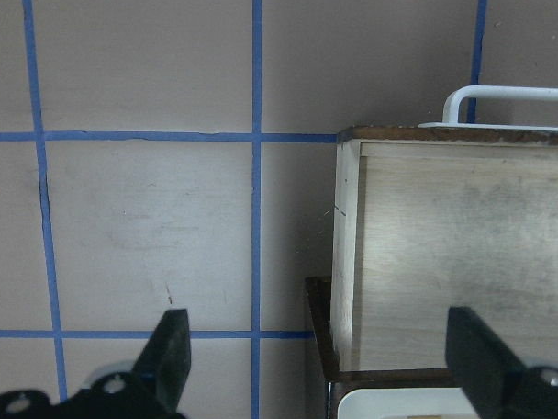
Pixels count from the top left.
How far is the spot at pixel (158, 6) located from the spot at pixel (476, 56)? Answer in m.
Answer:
0.346 meters
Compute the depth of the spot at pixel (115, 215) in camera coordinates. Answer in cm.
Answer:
49.3 centimeters
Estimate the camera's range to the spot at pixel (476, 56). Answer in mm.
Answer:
462 millimeters
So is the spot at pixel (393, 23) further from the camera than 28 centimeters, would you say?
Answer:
Yes
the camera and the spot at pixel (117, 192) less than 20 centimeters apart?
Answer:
No
